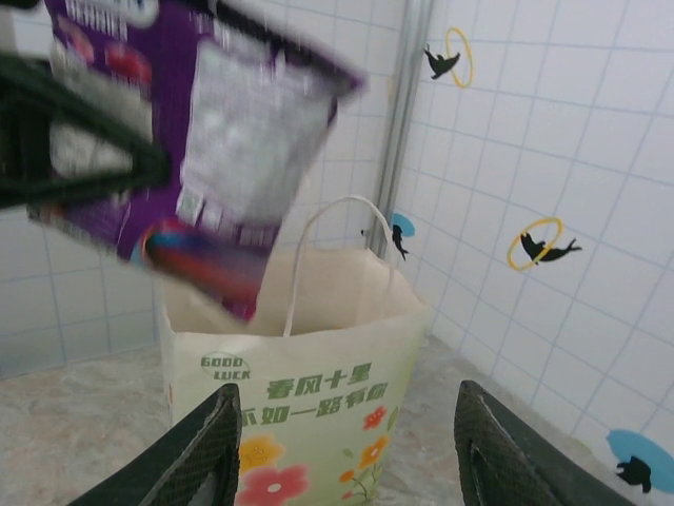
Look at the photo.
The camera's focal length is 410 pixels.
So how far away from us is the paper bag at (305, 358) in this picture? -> Depth: 0.298 m.
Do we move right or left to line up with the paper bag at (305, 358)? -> For the paper bag at (305, 358), it's left.
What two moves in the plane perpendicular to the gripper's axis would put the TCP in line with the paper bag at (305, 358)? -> Go 0.030 m left and 0.126 m down.
